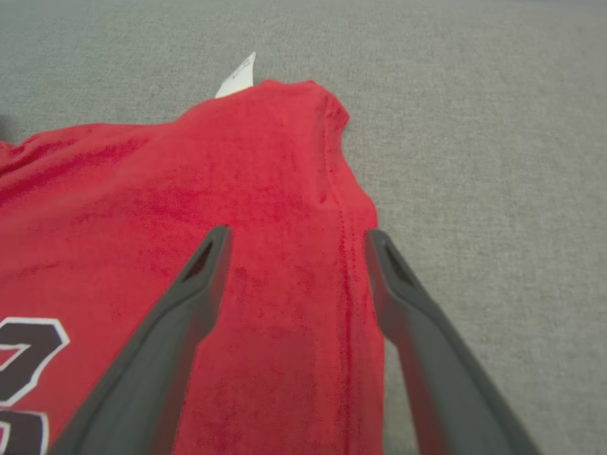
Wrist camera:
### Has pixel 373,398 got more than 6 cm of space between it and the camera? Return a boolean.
true

